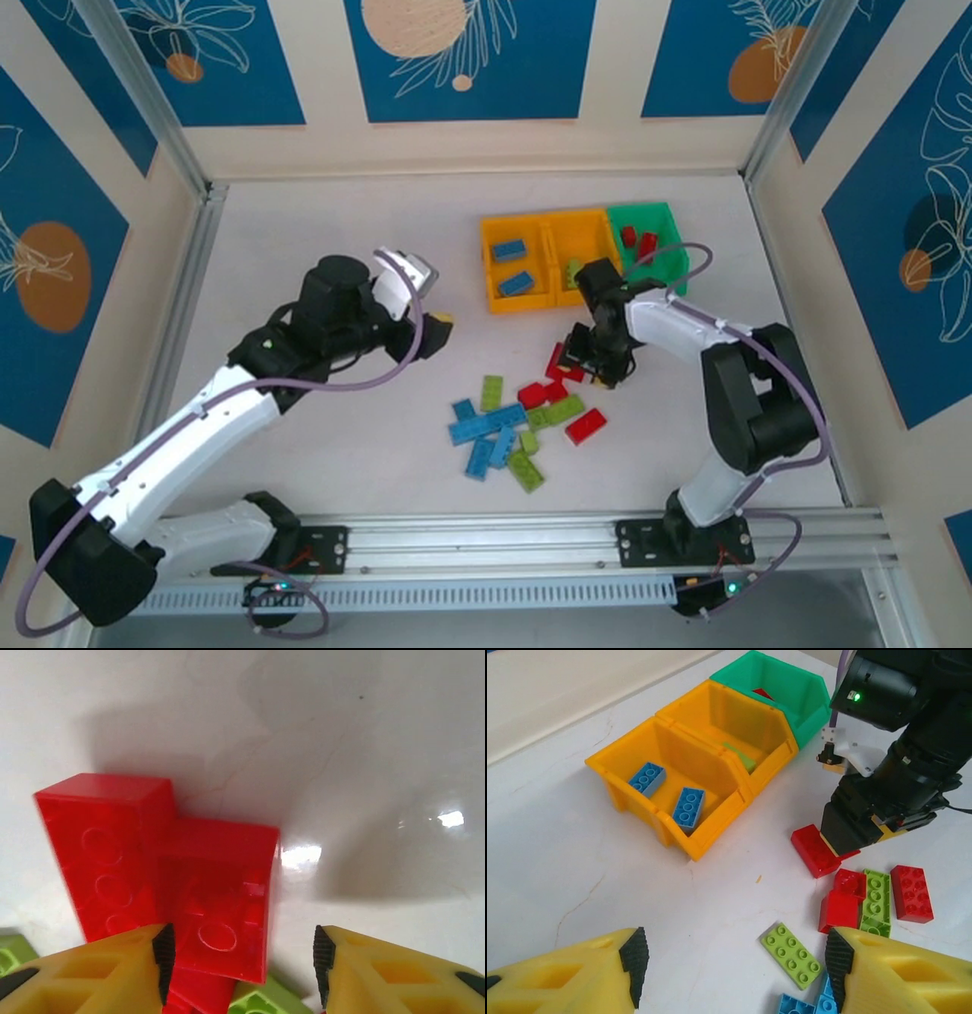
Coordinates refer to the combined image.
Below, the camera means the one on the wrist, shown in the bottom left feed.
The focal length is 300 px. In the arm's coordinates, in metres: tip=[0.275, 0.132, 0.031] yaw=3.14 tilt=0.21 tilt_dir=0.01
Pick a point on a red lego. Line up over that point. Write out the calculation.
Red lego: pixel (220, 900)
Going straight down, the gripper lands at: (245, 938)
Error right in the image ≈ -0.006 m
Error up in the image ≈ 0.017 m
Image right, in the arm's axes = (cos(yaw), sin(yaw)) = (cos(3.14), sin(3.14)) = (-1.000, 0.002)
Image up, in the arm's axes = (-sin(yaw), cos(yaw)) = (-0.002, -1.000)
Move = error right · image right + error up · image up = -0.006 · (-1.000, 0.002) + 0.017 · (-0.002, -1.000) = (0.006, -0.017) m
New position = tip + move = (0.275, 0.132) + (0.006, -0.017) = (0.281, 0.115) m
Distance to move = √(0.006² + (-0.017)²) = 0.018 m
Lined up before the move (within 0.02 m)? 0.018 < 0.02, so yes
